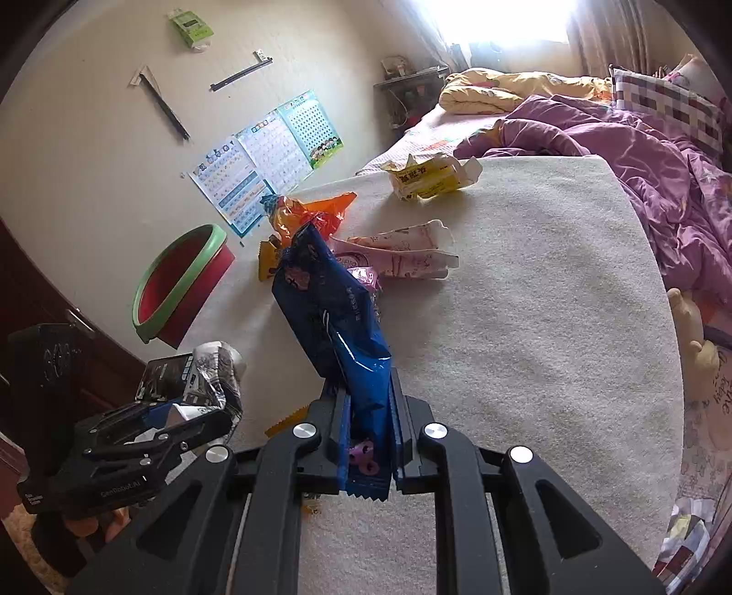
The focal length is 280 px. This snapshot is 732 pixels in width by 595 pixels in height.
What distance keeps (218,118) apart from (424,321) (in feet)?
6.135

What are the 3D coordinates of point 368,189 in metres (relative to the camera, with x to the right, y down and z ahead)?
(0.002, -0.168, 0.379)

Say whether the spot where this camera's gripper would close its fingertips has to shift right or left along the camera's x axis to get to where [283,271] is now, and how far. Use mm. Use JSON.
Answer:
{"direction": "left", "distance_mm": 38}

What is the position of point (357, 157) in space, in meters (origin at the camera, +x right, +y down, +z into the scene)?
(-0.079, -1.341, 2.269)

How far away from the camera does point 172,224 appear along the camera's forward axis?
128.7 centimetres

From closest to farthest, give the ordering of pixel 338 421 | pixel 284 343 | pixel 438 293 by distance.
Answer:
pixel 338 421 < pixel 438 293 < pixel 284 343

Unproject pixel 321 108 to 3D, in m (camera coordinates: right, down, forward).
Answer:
(-0.362, -1.603, 1.831)

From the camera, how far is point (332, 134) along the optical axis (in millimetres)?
1989

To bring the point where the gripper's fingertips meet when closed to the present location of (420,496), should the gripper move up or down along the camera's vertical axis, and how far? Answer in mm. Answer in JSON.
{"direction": "down", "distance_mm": 72}

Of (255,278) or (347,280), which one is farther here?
(255,278)

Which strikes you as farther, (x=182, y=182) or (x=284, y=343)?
(x=182, y=182)

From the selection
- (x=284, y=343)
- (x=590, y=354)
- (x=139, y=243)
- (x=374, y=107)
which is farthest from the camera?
(x=374, y=107)

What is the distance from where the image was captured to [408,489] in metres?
0.063

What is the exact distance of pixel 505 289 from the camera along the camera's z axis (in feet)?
0.638

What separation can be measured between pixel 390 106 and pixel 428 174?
2.875m

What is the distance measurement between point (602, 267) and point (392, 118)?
3001 millimetres

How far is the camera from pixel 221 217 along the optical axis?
1522mm

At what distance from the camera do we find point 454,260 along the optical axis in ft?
0.679

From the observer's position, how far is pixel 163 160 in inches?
44.19

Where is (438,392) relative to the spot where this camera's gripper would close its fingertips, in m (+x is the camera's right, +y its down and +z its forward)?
(0.045, 0.018, 0.042)

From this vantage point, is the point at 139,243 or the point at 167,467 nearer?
the point at 167,467

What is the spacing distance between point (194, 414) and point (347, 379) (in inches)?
4.96

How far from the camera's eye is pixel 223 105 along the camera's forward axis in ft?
4.167

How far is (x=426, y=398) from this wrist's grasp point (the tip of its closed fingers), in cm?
6.1

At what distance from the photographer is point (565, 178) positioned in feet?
0.778

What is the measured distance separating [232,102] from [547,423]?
81.25 inches

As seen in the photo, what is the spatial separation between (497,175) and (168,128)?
1.749m
